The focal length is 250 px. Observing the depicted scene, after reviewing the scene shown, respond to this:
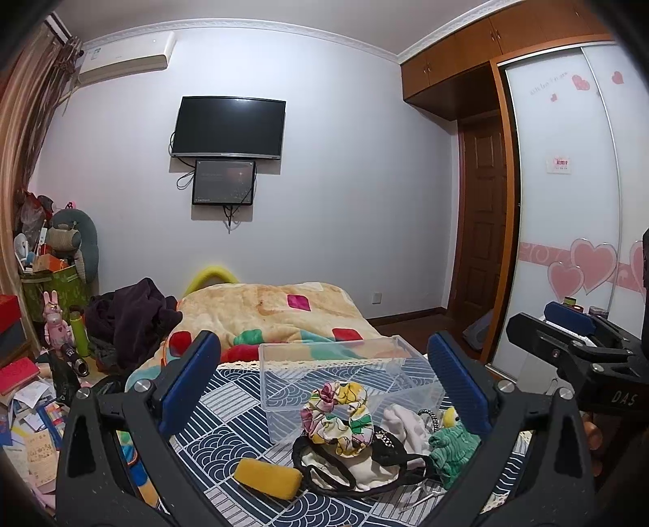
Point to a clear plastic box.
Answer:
(344,379)

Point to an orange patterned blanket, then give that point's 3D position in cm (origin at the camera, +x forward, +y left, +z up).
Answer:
[276,311], at (81.5, 16.4, -16.5)

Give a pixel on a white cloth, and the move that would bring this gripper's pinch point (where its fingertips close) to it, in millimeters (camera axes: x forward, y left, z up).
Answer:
(405,424), offset (100, -92, -149)

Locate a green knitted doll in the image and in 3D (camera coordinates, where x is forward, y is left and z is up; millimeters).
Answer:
(452, 448), at (186, -137, -200)

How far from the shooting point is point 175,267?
1.423 m

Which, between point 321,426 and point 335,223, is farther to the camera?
point 335,223

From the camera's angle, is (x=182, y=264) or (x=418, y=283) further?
(x=418, y=283)

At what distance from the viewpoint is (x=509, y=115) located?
3.075 ft

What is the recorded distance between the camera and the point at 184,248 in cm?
142.6

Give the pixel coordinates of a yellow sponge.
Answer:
(267, 478)

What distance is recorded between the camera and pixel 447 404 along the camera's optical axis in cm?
32.5

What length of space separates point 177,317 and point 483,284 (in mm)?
2218

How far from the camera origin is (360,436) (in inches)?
8.08

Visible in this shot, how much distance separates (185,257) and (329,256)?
1008 mm

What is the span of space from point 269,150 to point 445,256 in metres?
1.870

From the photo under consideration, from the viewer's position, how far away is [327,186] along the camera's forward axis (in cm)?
171.2

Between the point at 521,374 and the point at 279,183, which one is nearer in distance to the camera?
the point at 521,374

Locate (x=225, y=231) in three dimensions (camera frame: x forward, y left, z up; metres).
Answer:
(1.512, 0.639, 0.201)

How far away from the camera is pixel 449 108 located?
69.44 inches

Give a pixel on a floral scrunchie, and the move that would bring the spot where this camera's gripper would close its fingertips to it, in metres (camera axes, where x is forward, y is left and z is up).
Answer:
(339, 417), offset (0.101, -0.015, -0.133)

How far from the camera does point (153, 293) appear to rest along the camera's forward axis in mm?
750

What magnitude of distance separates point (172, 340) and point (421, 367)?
668 millimetres

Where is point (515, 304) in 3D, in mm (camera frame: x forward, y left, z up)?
(1074, -1052, -231)
